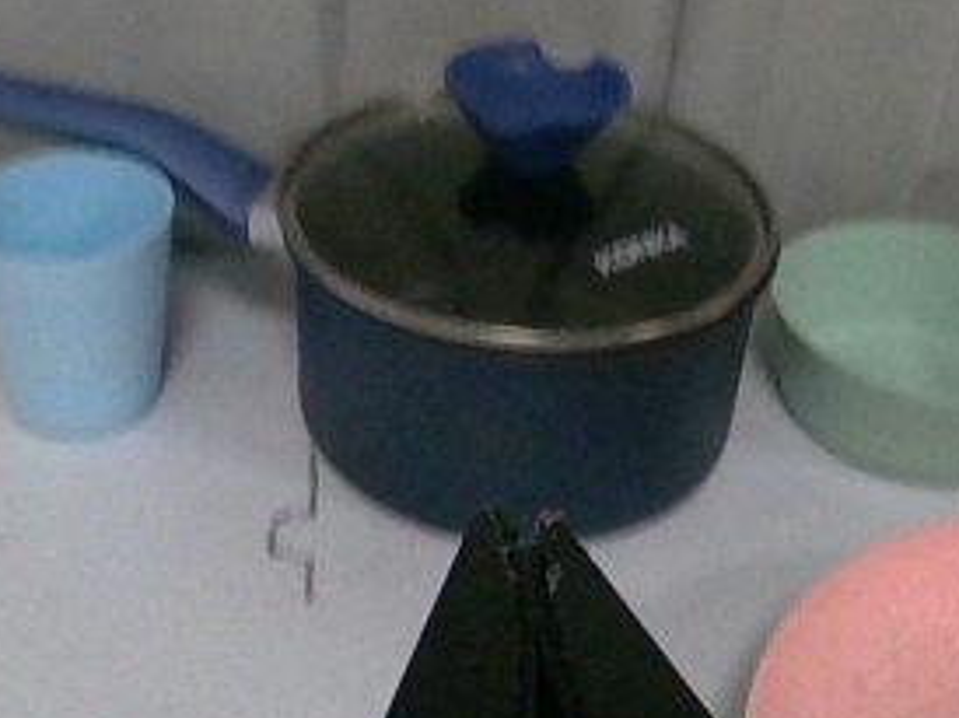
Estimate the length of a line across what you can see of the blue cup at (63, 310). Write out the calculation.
Physical size ≈ 10.3 cm
Edges: (63, 152), (63, 436)
Size in pixels = 436 - 152 = 284 px
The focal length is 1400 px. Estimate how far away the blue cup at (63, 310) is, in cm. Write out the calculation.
Distance from the camera = focal length × physical size / size in pixels = 1400 × 10.3 / 284 = 50.8 cm
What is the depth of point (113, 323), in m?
0.481
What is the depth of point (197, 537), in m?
0.470
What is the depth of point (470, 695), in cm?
7.8
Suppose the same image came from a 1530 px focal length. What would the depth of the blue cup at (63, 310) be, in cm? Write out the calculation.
Distance from the camera = focal length × physical size / size in pixels = 1530 × 10.3 / 284 = 55.5 cm
